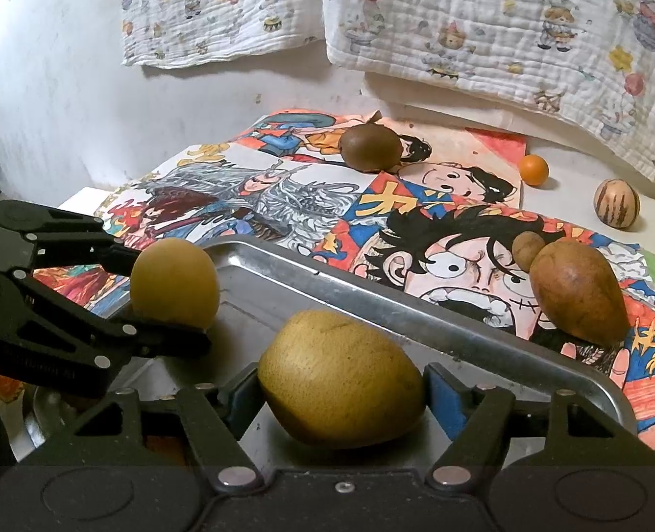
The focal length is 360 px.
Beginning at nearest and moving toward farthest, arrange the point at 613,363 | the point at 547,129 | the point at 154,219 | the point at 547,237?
the point at 613,363 → the point at 547,237 → the point at 154,219 → the point at 547,129

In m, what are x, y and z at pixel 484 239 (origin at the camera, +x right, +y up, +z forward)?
(0.120, 0.021, 0.264)

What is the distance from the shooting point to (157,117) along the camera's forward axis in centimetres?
71.2

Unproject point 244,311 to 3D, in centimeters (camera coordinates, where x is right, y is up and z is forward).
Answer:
(-5.2, -2.8, 22.5)

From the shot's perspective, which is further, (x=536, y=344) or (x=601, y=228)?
(x=601, y=228)

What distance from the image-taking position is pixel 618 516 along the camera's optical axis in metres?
0.032

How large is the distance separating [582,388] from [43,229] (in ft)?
1.025

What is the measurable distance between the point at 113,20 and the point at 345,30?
640mm

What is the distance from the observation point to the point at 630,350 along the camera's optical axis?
0.165 metres

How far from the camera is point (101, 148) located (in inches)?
36.17

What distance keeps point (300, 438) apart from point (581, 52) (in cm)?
42.6

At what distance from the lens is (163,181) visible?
370mm

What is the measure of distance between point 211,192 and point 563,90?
0.391m

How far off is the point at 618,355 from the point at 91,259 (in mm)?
331

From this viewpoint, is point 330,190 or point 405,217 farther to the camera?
point 330,190

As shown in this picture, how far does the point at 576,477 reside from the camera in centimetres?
4.4

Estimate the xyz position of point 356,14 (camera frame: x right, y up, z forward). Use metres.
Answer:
(0.028, 0.283, 0.340)

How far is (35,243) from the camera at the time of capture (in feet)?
0.498

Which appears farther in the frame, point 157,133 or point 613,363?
point 157,133

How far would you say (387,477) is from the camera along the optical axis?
54 millimetres

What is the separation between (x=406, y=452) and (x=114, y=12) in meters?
0.949

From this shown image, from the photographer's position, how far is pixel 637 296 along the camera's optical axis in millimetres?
197

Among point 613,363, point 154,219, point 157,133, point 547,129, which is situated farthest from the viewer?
point 157,133
